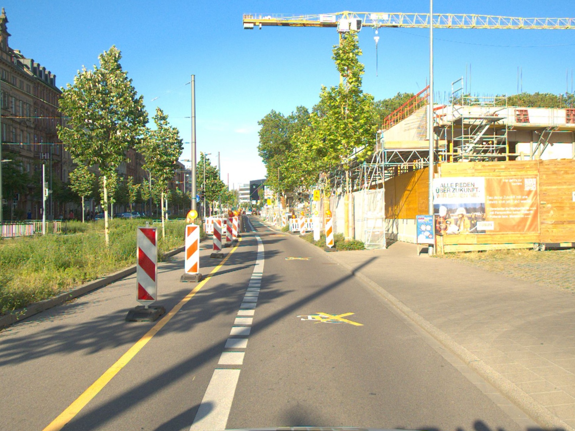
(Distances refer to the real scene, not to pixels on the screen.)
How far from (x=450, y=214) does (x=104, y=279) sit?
11.1m

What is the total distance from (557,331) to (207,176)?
45.8 metres

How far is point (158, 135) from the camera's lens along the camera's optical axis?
27096 mm

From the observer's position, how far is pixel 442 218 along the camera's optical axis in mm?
18428

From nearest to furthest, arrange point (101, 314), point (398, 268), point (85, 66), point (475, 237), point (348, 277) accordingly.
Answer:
point (101, 314)
point (348, 277)
point (398, 268)
point (85, 66)
point (475, 237)

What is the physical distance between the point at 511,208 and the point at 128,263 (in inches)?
451

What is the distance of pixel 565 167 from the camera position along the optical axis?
719 inches

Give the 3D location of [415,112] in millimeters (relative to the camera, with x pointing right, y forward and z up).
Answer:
(8324, 37490, 6380)

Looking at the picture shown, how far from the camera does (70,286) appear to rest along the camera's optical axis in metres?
10.6

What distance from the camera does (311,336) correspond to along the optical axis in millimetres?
7130

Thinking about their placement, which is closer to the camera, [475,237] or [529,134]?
[475,237]

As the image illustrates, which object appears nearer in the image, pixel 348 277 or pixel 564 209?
pixel 348 277

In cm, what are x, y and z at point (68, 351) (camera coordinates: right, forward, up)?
(-236, 628, -140)

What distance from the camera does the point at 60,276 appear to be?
38.8 feet

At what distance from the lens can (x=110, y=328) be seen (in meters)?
7.60

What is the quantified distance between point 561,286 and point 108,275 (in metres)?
8.98

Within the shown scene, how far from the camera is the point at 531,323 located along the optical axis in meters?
7.37

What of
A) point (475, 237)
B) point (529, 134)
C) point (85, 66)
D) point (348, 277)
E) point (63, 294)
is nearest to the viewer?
point (63, 294)

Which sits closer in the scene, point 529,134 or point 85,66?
point 85,66

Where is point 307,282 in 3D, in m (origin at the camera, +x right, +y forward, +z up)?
(0.44, 12.60, -1.40)

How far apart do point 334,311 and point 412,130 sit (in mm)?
31271

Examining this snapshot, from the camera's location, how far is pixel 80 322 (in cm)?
785

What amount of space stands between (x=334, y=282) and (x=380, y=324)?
4.88m
